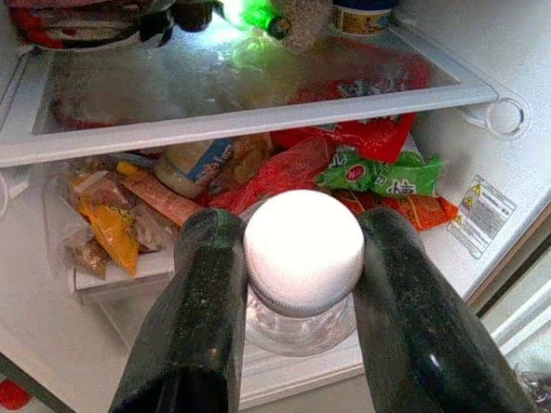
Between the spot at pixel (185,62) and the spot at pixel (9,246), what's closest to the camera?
The spot at pixel (9,246).

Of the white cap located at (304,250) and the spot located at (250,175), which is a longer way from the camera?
The spot located at (250,175).

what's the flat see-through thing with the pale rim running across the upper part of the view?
a glass fridge shelf

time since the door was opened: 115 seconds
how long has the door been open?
it's been open for 115 seconds.

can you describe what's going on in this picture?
a dark two-fingered gripper is working inside an open fridge. below the glass shelf there's a jumble of food packets in red, green and orange, plus a jar lying among them. more items sit on the shelf above, near a bright light.

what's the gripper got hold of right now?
a container with a round white lid

